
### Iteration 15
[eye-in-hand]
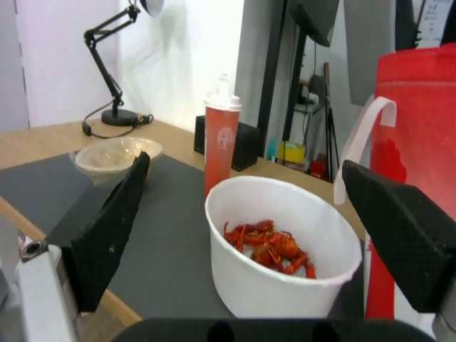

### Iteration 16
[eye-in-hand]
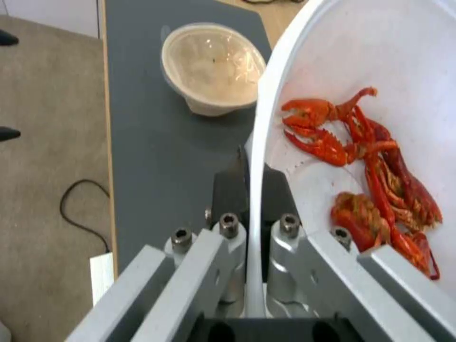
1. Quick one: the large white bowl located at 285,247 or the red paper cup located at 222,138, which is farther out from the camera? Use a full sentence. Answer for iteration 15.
Of the pair the red paper cup located at 222,138 and the large white bowl located at 285,247, the one farther out is the red paper cup.
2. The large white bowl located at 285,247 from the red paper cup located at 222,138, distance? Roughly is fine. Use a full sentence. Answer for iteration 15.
The direct distance between the large white bowl located at 285,247 and the red paper cup located at 222,138 works out to 22 centimeters.
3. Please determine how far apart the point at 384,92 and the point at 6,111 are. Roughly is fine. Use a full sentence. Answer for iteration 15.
The distance separating the point at 384,92 and the point at 6,111 is roughly 138 centimeters.
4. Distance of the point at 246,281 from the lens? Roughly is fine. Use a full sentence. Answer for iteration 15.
The camera sees the point at 246,281 at a depth of 28 centimeters.
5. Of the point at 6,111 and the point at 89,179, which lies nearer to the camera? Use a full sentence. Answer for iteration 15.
Checking the point at 6,111 against the point at 89,179, the one with less depth is the point at 89,179.
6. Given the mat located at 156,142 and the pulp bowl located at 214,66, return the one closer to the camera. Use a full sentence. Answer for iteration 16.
Between the mat located at 156,142 and the pulp bowl located at 214,66, the one closer to the camera is the mat.
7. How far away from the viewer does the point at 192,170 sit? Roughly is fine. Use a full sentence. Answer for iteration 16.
The camera's distance to the point at 192,170 comes out to 40 centimeters.
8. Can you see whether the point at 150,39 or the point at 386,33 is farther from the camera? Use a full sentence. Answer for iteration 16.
As for the point at 150,39 and the point at 386,33, the farther away is the point at 150,39.
